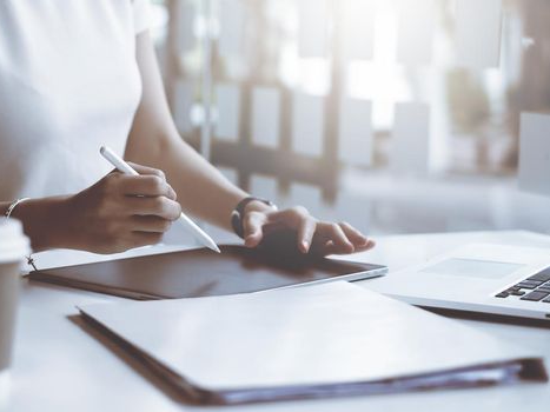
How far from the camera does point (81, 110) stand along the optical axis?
4.92 ft

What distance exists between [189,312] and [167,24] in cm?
283

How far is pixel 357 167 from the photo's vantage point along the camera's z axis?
260cm

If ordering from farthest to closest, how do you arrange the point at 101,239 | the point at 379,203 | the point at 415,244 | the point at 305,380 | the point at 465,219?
1. the point at 379,203
2. the point at 465,219
3. the point at 415,244
4. the point at 101,239
5. the point at 305,380

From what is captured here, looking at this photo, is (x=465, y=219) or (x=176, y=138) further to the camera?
(x=465, y=219)

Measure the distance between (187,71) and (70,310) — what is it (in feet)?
8.60

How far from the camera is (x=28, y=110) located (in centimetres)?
141

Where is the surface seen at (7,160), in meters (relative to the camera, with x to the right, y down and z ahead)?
(-0.42, -0.07, 1.42)

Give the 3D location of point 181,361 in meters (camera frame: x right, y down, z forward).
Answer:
(-0.07, 0.12, 0.68)

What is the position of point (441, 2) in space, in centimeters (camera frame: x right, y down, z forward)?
(39, -48, 215)

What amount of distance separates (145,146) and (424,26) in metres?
0.85

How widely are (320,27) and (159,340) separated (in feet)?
6.66

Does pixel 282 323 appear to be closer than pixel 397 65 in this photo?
Yes

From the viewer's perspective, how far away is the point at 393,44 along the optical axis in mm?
2328

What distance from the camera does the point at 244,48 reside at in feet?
10.3

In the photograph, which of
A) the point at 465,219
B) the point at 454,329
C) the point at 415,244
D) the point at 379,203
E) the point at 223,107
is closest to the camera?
the point at 454,329

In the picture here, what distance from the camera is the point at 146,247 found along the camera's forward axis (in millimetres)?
1303

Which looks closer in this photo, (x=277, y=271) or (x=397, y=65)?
(x=277, y=271)

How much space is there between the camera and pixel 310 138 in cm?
275

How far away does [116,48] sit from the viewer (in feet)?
5.14

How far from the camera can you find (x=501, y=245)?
4.33 feet

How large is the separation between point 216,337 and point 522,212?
1.33m
